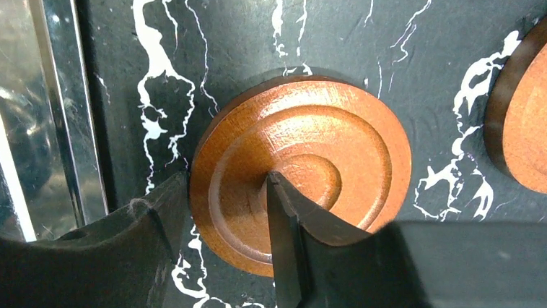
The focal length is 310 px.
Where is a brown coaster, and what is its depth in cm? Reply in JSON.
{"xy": [305, 126], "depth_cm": 13.8}
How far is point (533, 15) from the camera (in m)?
0.140
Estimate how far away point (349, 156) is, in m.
0.146
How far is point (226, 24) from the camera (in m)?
0.126
